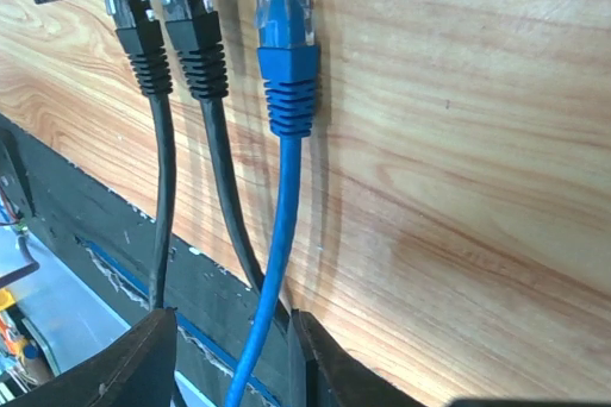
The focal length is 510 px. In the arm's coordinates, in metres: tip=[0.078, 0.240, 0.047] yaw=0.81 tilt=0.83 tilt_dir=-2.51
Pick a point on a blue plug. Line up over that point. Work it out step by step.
Blue plug: at (290, 60)
Going straight down, the gripper lands at: (280, 282)
Gap right in the picture ≈ -0.005 m
Gap up in the picture ≈ 0.067 m
Picture right, in the arm's axes = (cos(yaw), sin(yaw)) = (cos(0.81), sin(0.81)) = (0.689, 0.724)
Picture up, in the arm's axes = (-sin(yaw), cos(yaw)) = (-0.724, 0.689)
Move = gap right × picture right + gap up × picture up = -0.005 × (0.689, 0.724) + 0.067 × (-0.724, 0.689) = (-0.052, 0.043) m
Target = tip + move = (0.078, 0.240) + (-0.052, 0.043) = (0.026, 0.283) m
Length of the move = √((-0.052)² + 0.043²) = 0.067 m
Lined up before moving (within 0.02 m)? 0.067 ≥ 0.02, so no
